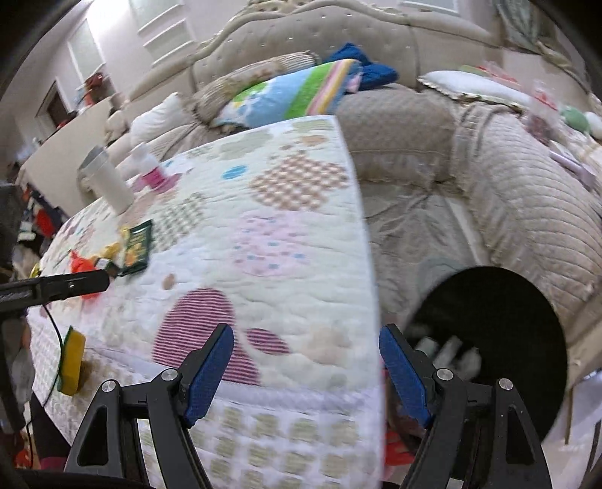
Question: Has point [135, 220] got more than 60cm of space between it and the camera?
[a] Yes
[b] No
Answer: [b]

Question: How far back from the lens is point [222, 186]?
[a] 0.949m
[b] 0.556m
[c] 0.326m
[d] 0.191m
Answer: [c]

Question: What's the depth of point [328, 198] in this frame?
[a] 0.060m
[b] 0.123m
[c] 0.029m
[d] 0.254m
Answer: [d]

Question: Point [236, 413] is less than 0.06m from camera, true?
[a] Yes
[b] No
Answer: [b]

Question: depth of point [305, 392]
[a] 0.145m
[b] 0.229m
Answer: [a]

